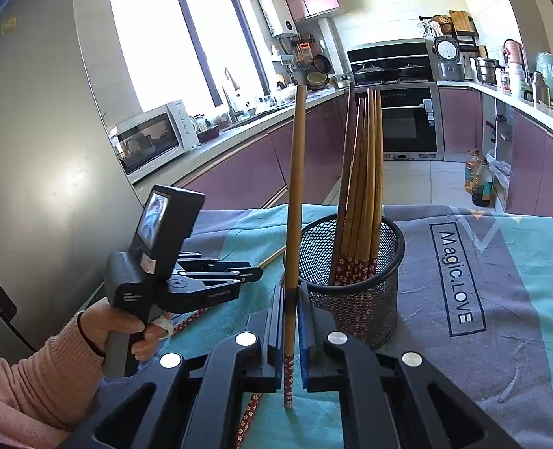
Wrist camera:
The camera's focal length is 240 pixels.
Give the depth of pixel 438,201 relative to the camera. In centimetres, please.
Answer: 144.3
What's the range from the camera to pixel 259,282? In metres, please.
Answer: 0.303
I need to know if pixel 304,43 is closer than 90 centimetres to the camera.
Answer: no
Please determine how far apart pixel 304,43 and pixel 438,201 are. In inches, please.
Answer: 86.1
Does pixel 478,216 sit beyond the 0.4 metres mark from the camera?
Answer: no
